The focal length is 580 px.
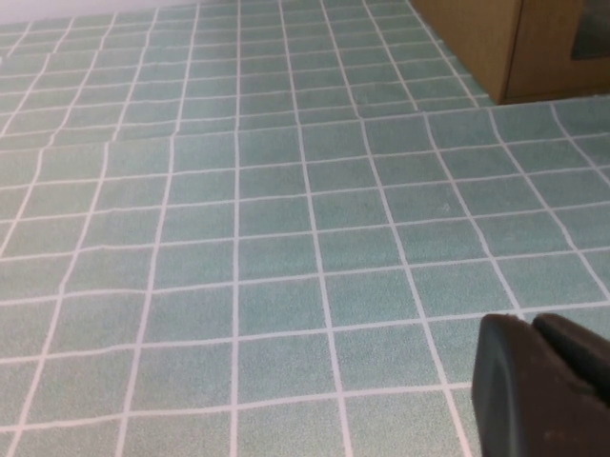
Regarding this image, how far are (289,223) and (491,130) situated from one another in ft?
0.577

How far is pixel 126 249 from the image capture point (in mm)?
340

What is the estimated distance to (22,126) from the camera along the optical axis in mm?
462

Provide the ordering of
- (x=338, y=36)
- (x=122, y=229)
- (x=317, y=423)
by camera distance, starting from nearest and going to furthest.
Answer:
1. (x=317, y=423)
2. (x=122, y=229)
3. (x=338, y=36)

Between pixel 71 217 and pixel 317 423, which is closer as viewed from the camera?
pixel 317 423

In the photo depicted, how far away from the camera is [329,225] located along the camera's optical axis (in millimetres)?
348

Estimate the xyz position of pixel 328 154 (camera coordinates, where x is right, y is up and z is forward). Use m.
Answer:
(0.021, 0.058, 0.409)

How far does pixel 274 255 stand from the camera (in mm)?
330

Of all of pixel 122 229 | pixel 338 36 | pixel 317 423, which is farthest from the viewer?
pixel 338 36

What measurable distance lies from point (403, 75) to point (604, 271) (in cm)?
25.8

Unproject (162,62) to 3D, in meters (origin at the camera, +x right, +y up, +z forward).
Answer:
(-0.128, 0.164, 0.546)

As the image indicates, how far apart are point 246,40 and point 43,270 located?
0.342 m

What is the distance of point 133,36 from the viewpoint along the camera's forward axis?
1.965 ft

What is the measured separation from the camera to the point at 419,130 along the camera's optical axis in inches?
16.82

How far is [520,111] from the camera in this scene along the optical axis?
1.433ft

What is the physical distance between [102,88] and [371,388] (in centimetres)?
37.8

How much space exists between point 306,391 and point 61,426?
0.350 feet

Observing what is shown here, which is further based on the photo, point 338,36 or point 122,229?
point 338,36

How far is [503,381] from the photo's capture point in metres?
0.092

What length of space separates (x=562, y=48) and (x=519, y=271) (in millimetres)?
203

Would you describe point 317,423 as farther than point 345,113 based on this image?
No

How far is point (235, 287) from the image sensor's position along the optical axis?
0.312 m

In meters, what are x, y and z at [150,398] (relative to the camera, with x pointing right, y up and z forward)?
(-0.067, -0.073, 0.260)
